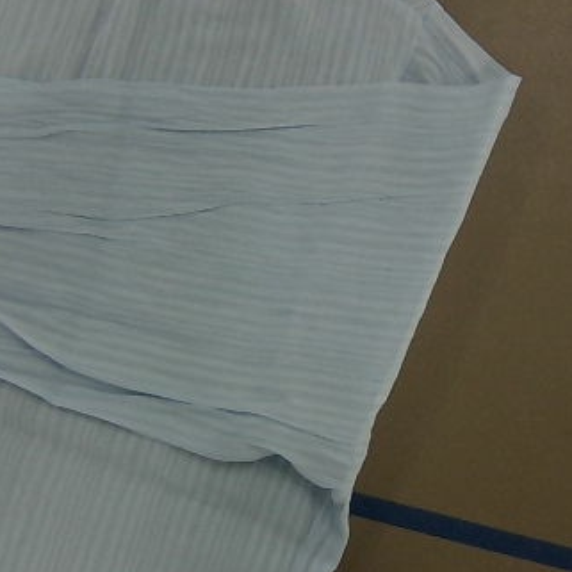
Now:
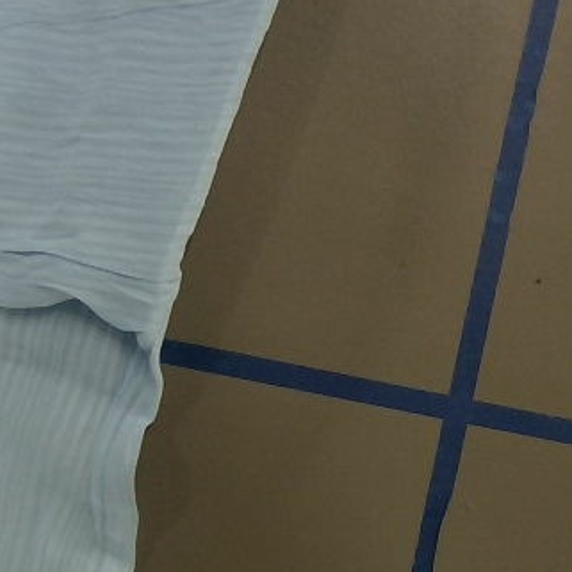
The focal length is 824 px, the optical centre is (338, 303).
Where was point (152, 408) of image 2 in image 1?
[336, 556]
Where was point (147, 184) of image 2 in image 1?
[348, 355]
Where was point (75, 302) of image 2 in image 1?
[276, 457]
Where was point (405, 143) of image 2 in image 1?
out of view
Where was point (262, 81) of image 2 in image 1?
[449, 263]
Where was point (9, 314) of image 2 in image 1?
[215, 464]
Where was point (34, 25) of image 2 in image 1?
[252, 206]
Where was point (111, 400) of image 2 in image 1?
[298, 546]
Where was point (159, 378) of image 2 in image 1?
[345, 529]
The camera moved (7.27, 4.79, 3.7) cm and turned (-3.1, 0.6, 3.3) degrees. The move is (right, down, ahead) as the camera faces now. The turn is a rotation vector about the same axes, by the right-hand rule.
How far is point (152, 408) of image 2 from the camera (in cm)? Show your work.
Same point in image 1: (336, 556)
Lens distortion: small
Corrected for the turn = (336, 556) rotated by (3.1, -0.6, -3.3) degrees = (341, 508)
Shift in x = 341 − 152 = 189 px
Pixels from centre = 341 − 338 = 3 px
Depth = (focal length × move right − pixels from centre × move ahead) ÷ shift = (824 × 7.27 − 3 × 3.7) ÷ 189 = (5990.48 − 11.1) ÷ 189 = 5979.38 ÷ 189 = 31.6 cm
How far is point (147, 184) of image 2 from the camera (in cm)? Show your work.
Same point in image 1: (348, 355)
Lens distortion: small
Corrected for the turn = (348, 355) rotated by (3.1, -0.6, -3.3) degrees = (341, 310)
Shift in x = 341 − 147 = 194 px
Pixels from centre = 341 − 338 = 3 px
Depth = (focal length × move right − pixels from centre × move ahead) ÷ shift = (824 × 7.27 − 3 × 3.7) ÷ 194 = (5990.48 − 11.1) ÷ 194 = 5979.38 ÷ 194 = 30.8 cm
